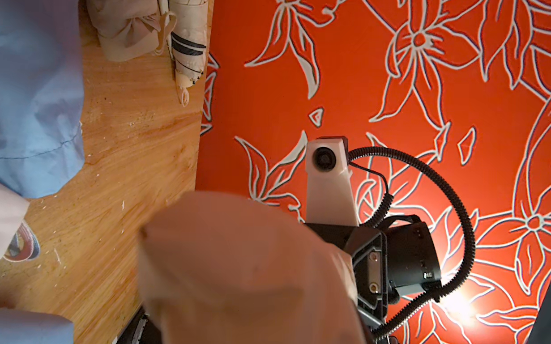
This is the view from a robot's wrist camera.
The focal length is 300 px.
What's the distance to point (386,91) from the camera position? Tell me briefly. Somewhere near 68.5 centimetres.
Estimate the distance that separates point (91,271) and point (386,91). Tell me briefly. I'd say 63.5 centimetres.
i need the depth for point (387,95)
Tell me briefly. About 68.7 centimetres.
